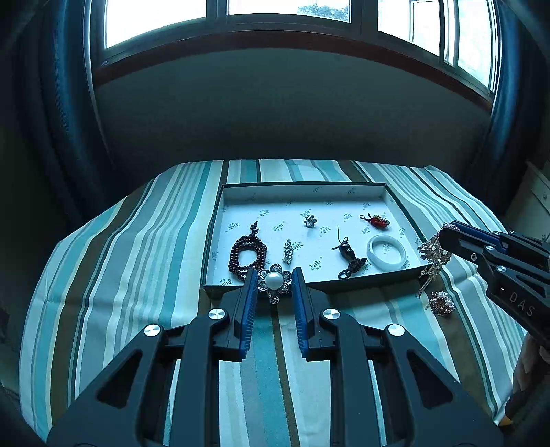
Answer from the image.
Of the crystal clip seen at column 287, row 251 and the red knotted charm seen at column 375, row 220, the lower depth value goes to the crystal clip.
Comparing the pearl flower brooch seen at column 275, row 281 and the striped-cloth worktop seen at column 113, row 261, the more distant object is the striped-cloth worktop.
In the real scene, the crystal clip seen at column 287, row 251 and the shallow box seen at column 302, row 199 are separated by 138 mm, point to point.
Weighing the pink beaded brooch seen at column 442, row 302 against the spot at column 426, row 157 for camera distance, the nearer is the pink beaded brooch seen at column 442, row 302.
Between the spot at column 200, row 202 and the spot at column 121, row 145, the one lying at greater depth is the spot at column 121, row 145.
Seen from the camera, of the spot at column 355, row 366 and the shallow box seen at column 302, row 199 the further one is the shallow box seen at column 302, row 199.
